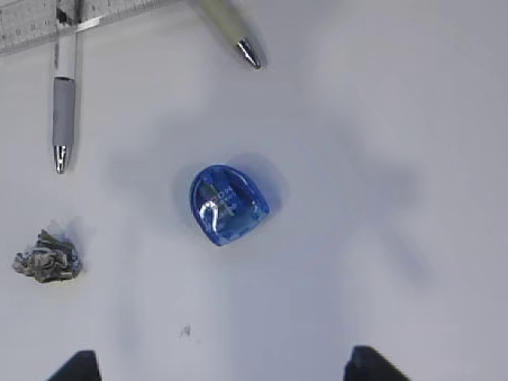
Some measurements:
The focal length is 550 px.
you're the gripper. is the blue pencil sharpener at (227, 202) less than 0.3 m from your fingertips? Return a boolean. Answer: true
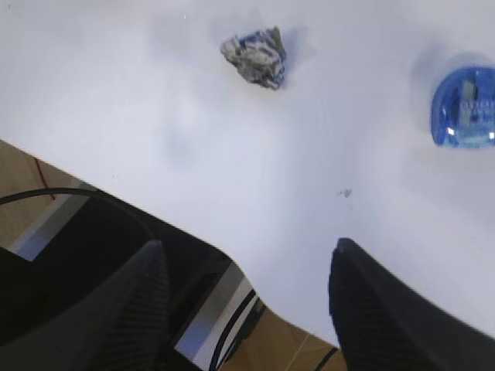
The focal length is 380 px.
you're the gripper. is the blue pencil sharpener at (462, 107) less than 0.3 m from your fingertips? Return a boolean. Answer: true
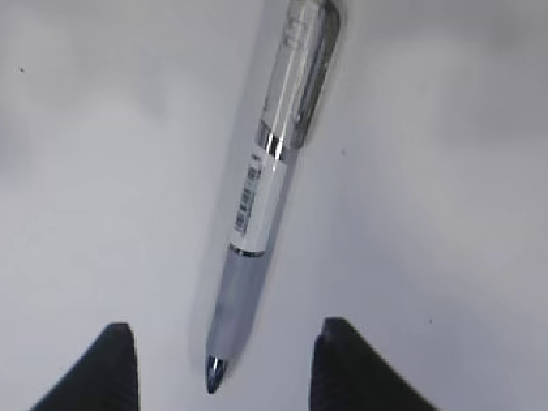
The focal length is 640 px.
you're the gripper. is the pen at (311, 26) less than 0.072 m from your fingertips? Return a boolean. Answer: false
